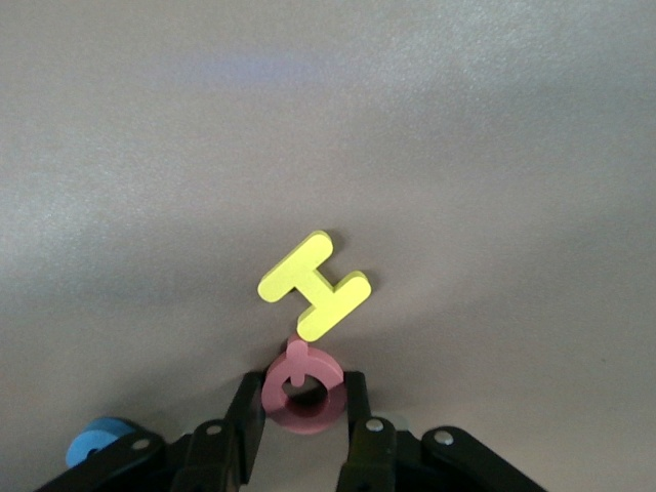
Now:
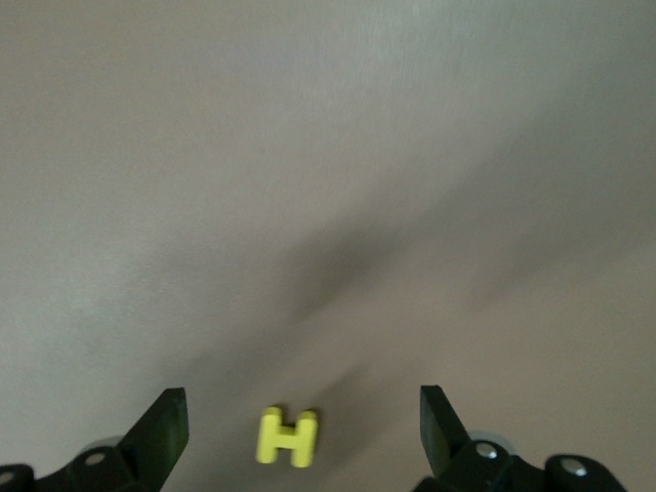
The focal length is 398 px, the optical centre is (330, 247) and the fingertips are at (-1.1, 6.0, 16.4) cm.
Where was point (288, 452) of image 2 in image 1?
[304, 305]
